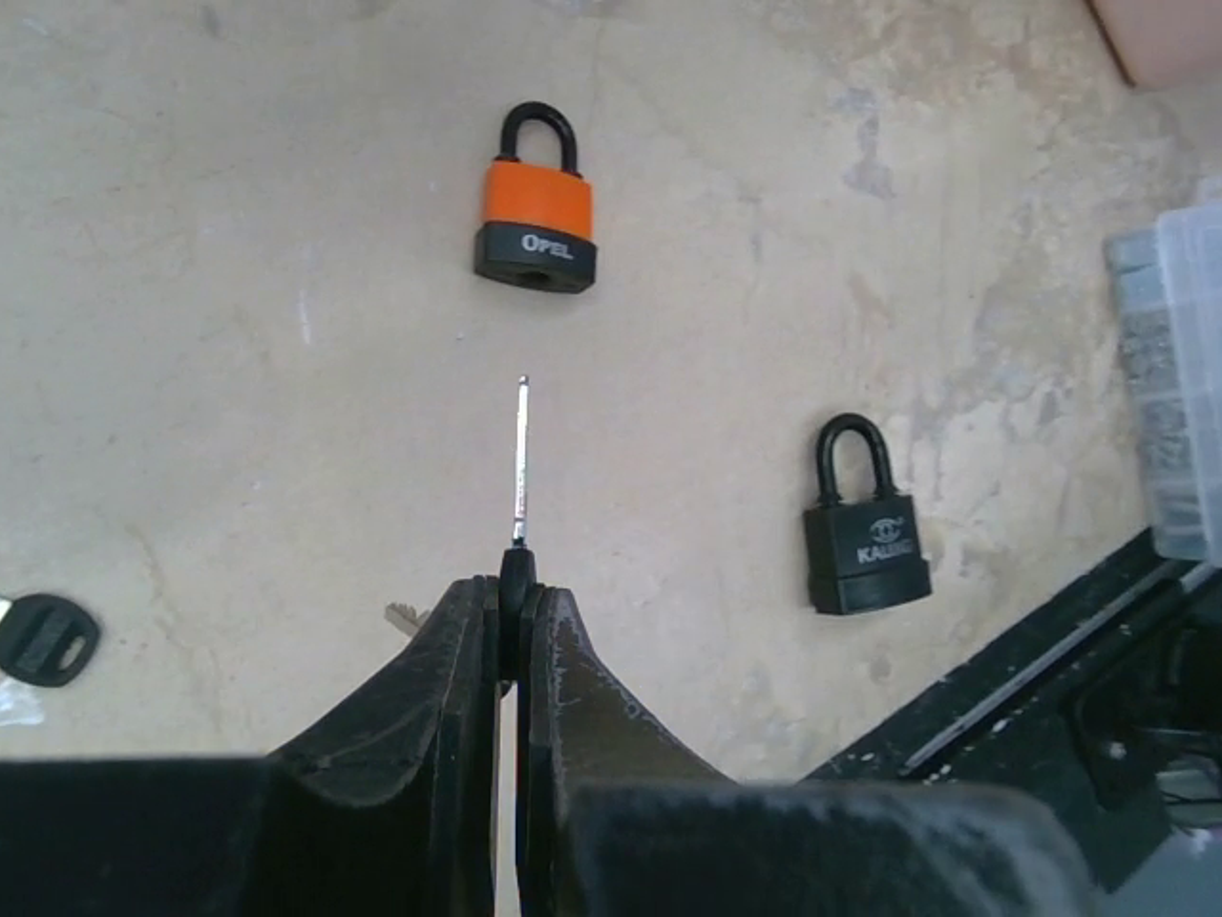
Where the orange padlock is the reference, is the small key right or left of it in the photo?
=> left
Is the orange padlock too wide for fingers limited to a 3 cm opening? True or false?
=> true
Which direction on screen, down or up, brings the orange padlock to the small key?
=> down
